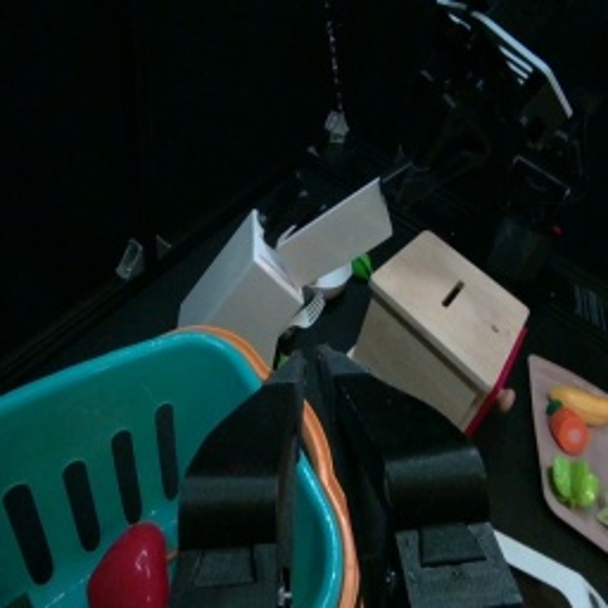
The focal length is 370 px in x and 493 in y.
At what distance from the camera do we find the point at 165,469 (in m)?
0.322

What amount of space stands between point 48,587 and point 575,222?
1140 mm

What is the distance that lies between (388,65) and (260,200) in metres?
0.493

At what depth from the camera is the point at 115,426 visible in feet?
0.915

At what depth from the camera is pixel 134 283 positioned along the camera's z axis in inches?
20.78

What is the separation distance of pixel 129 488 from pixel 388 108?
39.25 inches

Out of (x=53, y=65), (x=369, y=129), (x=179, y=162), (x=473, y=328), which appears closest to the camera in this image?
(x=53, y=65)

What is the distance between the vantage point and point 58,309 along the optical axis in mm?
452

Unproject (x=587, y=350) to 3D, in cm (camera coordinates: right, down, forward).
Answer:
(57.6, 6.7, 75.1)

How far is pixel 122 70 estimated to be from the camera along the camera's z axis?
1.372ft

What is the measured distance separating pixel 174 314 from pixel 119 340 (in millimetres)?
78

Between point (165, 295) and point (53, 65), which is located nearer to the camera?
point (53, 65)

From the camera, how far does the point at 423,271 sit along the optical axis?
1.637 ft

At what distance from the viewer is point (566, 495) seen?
1.549ft

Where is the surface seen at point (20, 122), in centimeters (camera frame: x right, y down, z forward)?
(-26.7, -13.0, 34.5)

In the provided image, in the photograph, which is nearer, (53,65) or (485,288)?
(53,65)

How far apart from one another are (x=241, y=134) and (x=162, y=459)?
1.680 ft

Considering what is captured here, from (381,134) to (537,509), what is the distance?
0.848 metres

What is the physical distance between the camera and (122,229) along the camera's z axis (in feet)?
1.648

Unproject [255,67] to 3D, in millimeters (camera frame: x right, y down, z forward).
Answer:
(-90, -322, 665)

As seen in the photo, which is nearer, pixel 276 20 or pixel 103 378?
pixel 103 378

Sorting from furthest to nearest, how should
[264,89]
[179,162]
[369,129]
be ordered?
[369,129] > [264,89] > [179,162]

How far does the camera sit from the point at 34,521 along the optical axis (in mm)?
260
